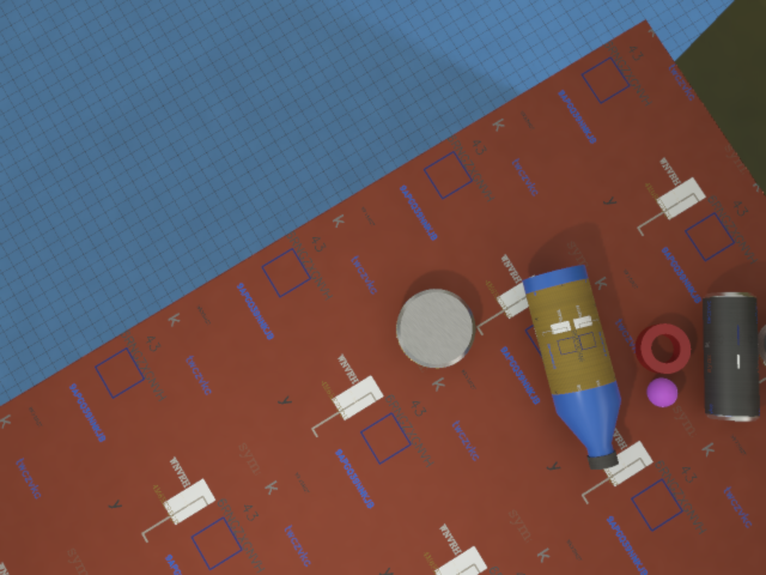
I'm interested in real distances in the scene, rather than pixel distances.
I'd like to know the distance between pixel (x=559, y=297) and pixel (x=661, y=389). 6.1 inches.
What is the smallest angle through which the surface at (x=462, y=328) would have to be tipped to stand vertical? 90 degrees.
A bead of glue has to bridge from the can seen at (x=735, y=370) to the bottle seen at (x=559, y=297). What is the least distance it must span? 3.8 inches.
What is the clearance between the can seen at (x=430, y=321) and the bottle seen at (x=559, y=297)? 2.4 inches.
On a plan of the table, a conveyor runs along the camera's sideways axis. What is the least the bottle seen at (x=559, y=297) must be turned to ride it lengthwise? 76 degrees.
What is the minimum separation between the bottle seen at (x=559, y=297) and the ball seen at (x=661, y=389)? 1.5 inches.
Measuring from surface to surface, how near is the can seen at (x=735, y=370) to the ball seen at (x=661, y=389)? 1.1 inches.
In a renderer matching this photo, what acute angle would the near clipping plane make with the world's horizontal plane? 6 degrees.
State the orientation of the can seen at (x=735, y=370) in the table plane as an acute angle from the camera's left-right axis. 89 degrees.
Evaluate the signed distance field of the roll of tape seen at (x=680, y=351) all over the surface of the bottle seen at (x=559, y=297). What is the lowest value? 1.7 inches.
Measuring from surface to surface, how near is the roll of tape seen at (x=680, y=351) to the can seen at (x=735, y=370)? 0.5 inches.
